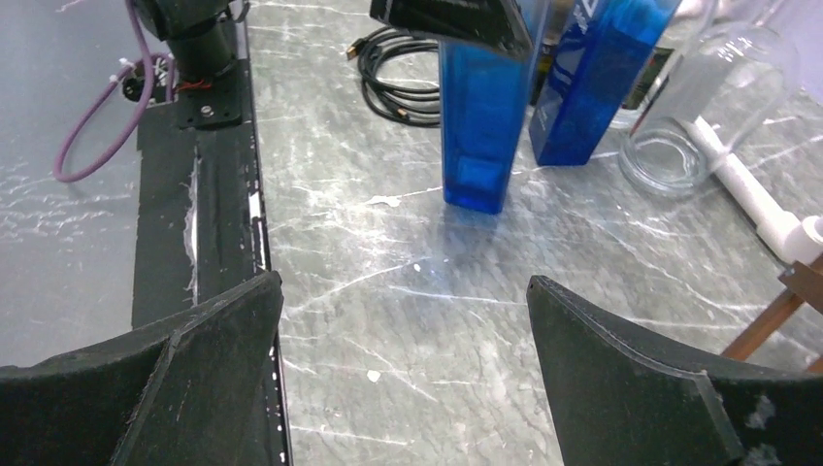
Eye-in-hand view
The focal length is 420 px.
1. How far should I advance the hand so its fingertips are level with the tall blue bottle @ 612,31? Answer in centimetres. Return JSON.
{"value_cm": 25.6}
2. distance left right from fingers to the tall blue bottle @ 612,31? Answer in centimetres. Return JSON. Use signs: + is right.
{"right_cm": 16.0}
